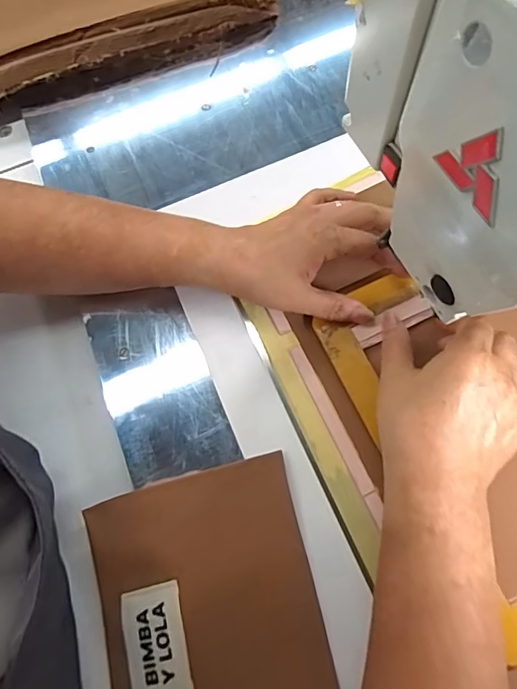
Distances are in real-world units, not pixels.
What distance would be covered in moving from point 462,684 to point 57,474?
0.913ft

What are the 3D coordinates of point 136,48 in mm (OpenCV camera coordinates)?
(-127, -310, 435)

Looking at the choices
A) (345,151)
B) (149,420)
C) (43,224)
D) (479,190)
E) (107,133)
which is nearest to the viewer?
(479,190)

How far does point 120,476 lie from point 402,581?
212 millimetres

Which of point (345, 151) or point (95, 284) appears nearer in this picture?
point (95, 284)

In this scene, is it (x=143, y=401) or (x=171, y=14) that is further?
(x=171, y=14)

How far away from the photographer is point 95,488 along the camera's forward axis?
1.215ft

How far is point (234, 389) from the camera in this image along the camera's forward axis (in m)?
0.35

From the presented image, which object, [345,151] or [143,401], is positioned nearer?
[143,401]

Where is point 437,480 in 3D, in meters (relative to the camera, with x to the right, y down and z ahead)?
(0.094, 0.065, 0.259)

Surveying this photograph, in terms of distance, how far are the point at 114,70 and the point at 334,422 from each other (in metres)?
0.41

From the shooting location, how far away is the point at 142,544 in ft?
1.10

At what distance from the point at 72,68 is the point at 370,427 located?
43.7 centimetres

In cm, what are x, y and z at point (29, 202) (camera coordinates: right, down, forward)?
(-16.4, -10.6, 32.7)

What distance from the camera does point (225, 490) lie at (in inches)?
13.17

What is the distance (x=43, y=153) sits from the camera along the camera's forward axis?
1.644 feet

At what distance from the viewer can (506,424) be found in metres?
0.29

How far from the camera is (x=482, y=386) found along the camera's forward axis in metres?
0.28

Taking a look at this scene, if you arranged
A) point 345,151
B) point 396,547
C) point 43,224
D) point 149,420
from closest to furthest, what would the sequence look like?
point 396,547 < point 43,224 < point 149,420 < point 345,151

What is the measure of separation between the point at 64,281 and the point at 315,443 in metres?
0.22

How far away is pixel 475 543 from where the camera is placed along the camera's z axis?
0.25 metres

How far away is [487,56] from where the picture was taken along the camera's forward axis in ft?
0.45

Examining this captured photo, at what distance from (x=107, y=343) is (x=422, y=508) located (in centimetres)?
24.8
